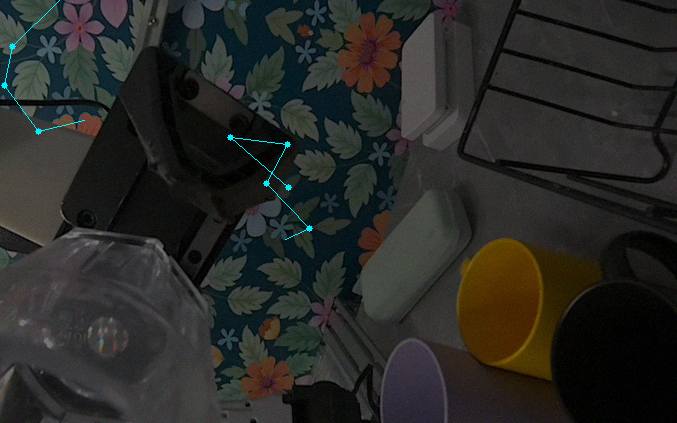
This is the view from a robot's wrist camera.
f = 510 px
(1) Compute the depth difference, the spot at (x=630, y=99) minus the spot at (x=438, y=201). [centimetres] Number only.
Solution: -13.2
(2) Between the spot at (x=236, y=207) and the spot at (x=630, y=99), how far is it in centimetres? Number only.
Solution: 39.8
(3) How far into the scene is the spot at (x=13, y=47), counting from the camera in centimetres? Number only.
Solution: 62.0
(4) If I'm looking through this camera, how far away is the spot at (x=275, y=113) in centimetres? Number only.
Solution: 76.1
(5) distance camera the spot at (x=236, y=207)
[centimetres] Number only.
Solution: 15.2
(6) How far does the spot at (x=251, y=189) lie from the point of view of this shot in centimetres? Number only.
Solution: 16.1
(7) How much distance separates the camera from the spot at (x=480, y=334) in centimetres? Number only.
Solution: 40.0
